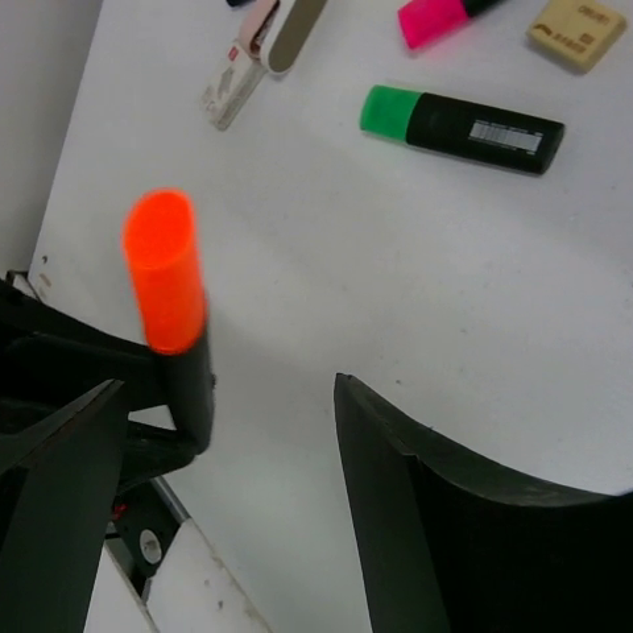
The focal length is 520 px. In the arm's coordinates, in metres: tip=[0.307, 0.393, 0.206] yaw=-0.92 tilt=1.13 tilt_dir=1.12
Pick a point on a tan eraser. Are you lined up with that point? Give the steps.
Tan eraser: pixel (576, 29)
Going straight down, the gripper lands at: (470, 370)
Offset right in the picture ≈ 0.061 m
Offset up in the picture ≈ 0.150 m
Picture right, in the arm's axes = (cos(yaw), sin(yaw)) = (cos(-0.92), sin(-0.92)) = (0.606, -0.796)
Picture up, in the arm's axes = (-sin(yaw), cos(yaw)) = (0.796, 0.606)
Move = offset right × picture right + offset up × picture up = 0.061 × (0.606, -0.796) + 0.150 × (0.796, 0.606) = (0.156, 0.042) m
New position = tip + move = (0.307, 0.393) + (0.156, 0.042) = (0.463, 0.435) m
Distance to move = √(0.156² + 0.042²) = 0.162 m
Lined up (within 0.02 m)? 0.162 ≥ 0.02, so no
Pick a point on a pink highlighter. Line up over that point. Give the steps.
Pink highlighter: pixel (426, 20)
Going straight down, the gripper lands at: (470, 370)
Offset right in the picture ≈ -0.005 m
Offset up in the picture ≈ 0.182 m
Picture right, in the arm's axes = (cos(yaw), sin(yaw)) = (cos(-0.92), sin(-0.92)) = (0.606, -0.796)
Picture up, in the arm's axes = (-sin(yaw), cos(yaw)) = (0.796, 0.606)
Move = offset right × picture right + offset up × picture up = -0.005 × (0.606, -0.796) + 0.182 × (0.796, 0.606) = (0.142, 0.114) m
New position = tip + move = (0.307, 0.393) + (0.142, 0.114) = (0.449, 0.507) m
Distance to move = √(0.142² + 0.114²) = 0.182 m
Lined up to begin with (within 0.02 m)? 0.182 ≥ 0.02, so no
